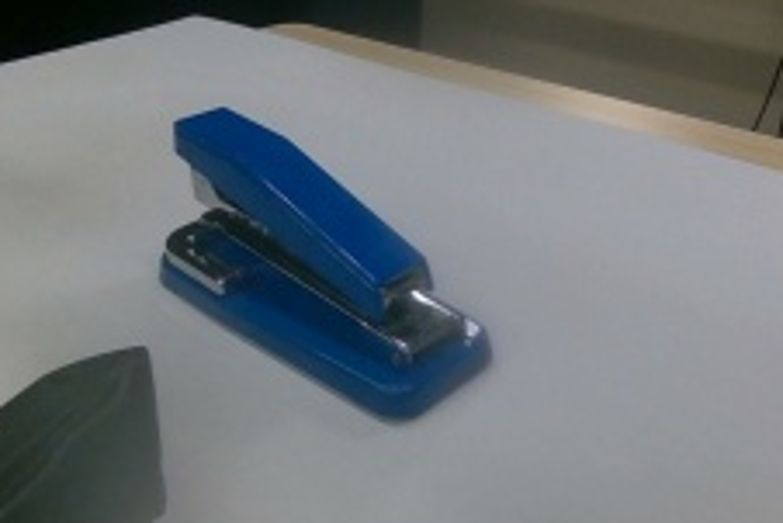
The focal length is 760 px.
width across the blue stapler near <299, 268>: 0.06 meters
